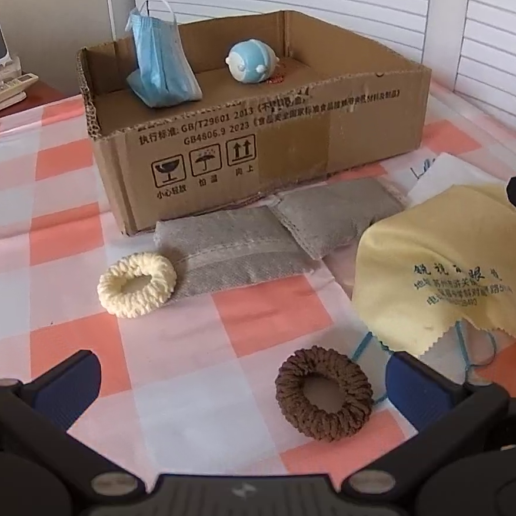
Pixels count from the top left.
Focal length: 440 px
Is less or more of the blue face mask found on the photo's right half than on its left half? Less
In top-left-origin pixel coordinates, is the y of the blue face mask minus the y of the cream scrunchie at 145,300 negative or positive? Negative
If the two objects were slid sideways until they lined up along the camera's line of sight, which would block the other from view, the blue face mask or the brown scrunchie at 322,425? The brown scrunchie
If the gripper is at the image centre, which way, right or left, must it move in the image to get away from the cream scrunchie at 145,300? Right
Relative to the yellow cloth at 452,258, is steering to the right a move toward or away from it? Toward
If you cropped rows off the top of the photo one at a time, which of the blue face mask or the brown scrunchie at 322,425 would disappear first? The blue face mask
